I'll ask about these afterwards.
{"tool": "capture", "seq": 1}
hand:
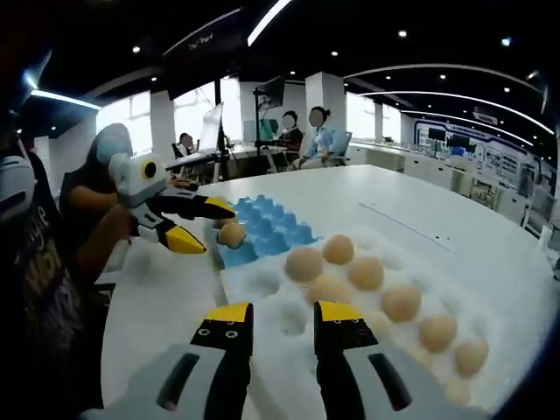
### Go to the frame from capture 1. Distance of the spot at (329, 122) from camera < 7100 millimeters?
Yep.

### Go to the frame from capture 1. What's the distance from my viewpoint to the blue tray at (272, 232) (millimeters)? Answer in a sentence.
It's 291 millimeters away.

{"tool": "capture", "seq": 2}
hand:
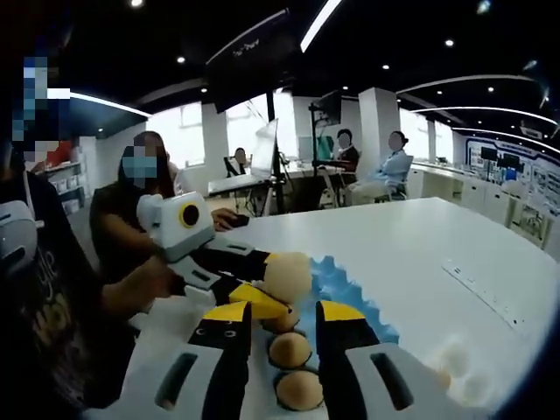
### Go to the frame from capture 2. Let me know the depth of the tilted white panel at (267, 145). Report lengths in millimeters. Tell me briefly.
749 millimeters, roughly.

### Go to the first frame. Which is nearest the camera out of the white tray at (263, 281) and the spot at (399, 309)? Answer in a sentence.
The closer one is the spot at (399, 309).

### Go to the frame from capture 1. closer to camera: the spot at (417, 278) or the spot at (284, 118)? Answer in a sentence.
The spot at (417, 278) is closer.

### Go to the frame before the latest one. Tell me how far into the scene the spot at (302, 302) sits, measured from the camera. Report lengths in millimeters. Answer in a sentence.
I'd say 162 millimeters.

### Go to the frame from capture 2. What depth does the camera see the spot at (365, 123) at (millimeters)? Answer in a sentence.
It's 3680 millimeters away.

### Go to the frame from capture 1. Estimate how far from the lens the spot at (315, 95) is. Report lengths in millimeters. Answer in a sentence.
Its depth is about 3705 millimeters.

